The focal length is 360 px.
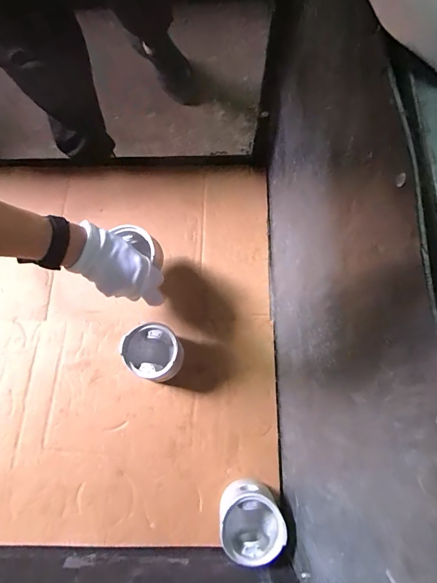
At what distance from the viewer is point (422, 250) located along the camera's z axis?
0.178 metres

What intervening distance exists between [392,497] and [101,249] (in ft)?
1.313

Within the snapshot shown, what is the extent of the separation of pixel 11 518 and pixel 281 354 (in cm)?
48.8

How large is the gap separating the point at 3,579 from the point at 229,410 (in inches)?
14.82

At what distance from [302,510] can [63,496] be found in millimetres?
368

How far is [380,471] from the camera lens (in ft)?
0.791

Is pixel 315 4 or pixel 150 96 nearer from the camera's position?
pixel 315 4

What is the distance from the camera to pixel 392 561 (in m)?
0.213

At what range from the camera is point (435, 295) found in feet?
0.564

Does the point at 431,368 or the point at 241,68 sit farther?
the point at 241,68

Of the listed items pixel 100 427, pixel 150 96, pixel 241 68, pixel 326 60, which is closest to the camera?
pixel 326 60

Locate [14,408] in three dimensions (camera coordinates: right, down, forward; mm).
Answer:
(-339, 195, 592)

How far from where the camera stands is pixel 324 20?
0.330m

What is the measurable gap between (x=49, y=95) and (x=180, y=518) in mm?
756

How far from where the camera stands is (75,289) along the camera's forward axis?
647 mm

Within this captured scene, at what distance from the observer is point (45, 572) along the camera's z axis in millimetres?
485

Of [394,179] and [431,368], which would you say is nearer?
[431,368]

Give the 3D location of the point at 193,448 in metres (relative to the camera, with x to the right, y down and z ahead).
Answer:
(-0.040, 0.252, 0.572)

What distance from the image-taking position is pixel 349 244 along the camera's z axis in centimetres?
30.2

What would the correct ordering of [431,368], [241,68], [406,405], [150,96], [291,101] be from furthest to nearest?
[241,68] → [150,96] → [291,101] → [406,405] → [431,368]

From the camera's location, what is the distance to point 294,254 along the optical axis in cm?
51.8

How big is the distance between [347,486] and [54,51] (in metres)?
0.744

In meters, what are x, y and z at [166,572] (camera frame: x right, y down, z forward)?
(-0.072, 0.386, 0.489)
